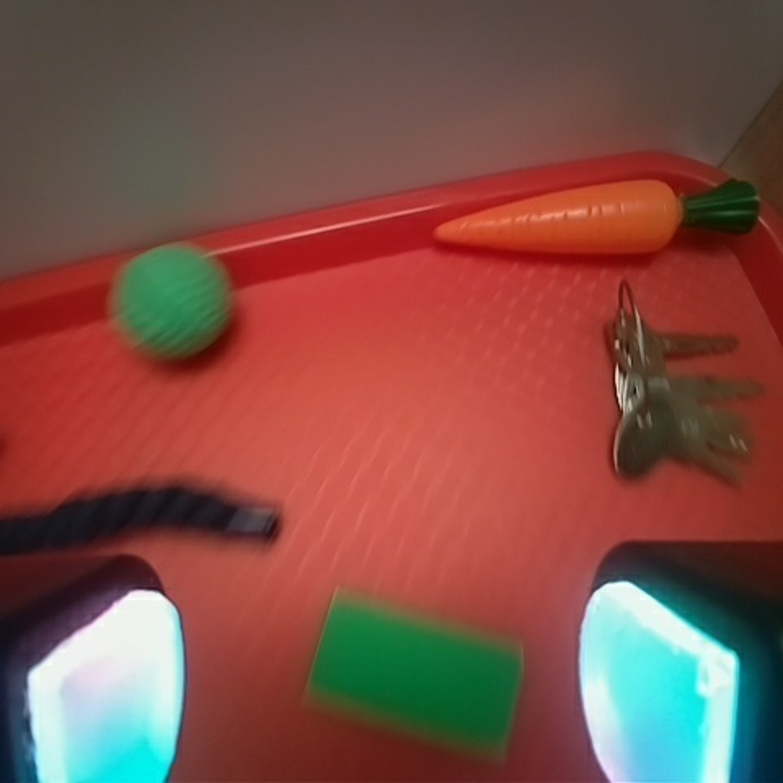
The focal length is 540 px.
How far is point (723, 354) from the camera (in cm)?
20.7
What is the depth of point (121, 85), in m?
0.151
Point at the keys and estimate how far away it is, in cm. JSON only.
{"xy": [669, 400], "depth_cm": 19.4}
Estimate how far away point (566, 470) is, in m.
0.193
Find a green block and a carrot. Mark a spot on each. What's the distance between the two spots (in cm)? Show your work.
Green block: pixel (413, 676), depth ≈ 16.4 cm
Carrot: pixel (588, 217), depth ≈ 20.2 cm
Gap across the image ≈ 17.0 cm
Depth gap = 20.2 - 16.4 = 3.8 cm
Straight-line distance = √(gap across the image² + depth gap²) = √(17.0² + 3.8²) = 17.4 cm
